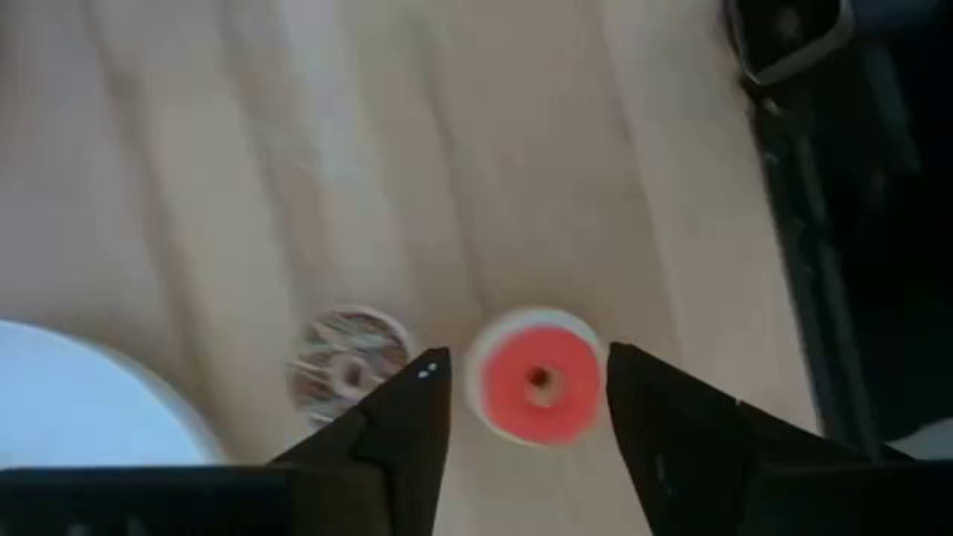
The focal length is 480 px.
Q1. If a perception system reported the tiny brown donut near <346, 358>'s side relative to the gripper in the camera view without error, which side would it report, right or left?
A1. left

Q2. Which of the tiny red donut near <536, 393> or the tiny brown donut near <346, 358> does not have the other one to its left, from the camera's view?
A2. the tiny brown donut

